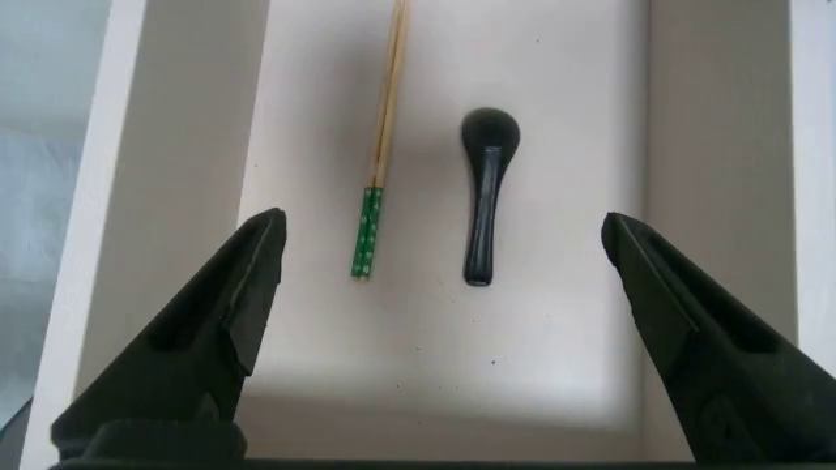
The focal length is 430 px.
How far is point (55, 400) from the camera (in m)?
0.195
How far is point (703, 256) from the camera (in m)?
0.260
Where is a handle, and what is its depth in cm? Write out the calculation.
Position in the image: (480, 250)
Opposite edges: (477, 285), (488, 147)
Span in the image = sqrt((488 - 477)^2 + (285 - 147)^2) = 138 px
True span ≈ 10.4 cm
Distance = focal length * true span / span in the image = 430 * 10.4 / 138 = 32.4 cm
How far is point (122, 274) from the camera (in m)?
0.219
